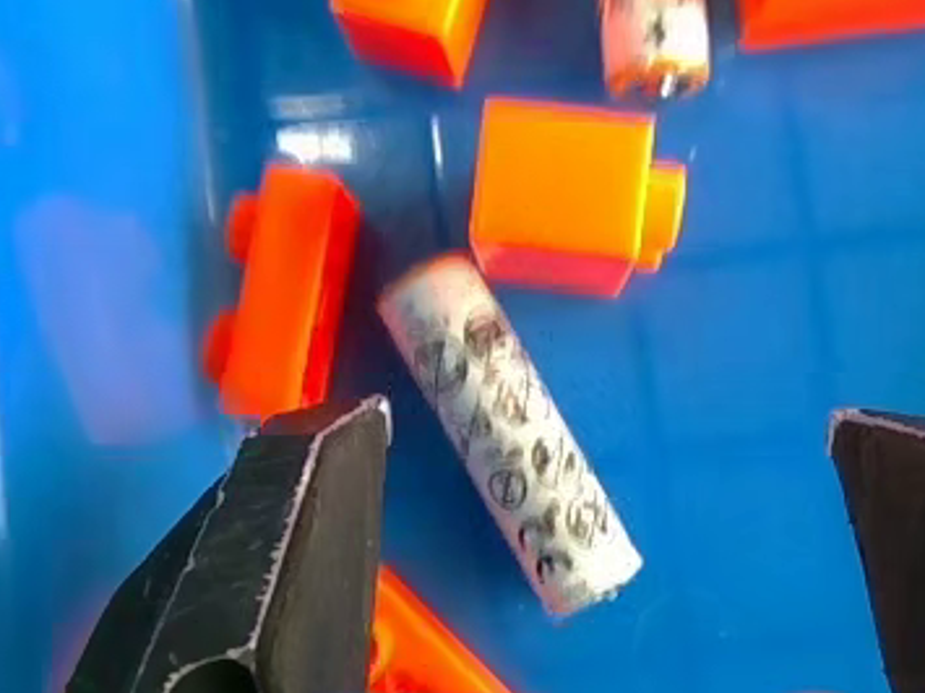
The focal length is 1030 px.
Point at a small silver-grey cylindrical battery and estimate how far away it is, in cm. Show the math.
Pixel: (457, 342)
Opposite edges: (415, 269), (601, 598)
Size in the image = √((601 − 415)² + (598 − 269)²) = 378 px
True size ≈ 4.8 cm
Depth = focal length × true size / size in the image = 1030 × 4.8 / 378 = 13.1 cm
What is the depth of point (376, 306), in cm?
14.2
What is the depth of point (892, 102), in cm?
14.2
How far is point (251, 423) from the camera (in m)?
0.139
